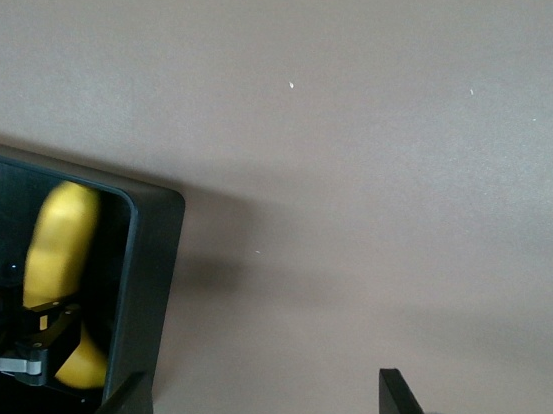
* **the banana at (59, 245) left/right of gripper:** Left.
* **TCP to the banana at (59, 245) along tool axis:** 14.2 cm.
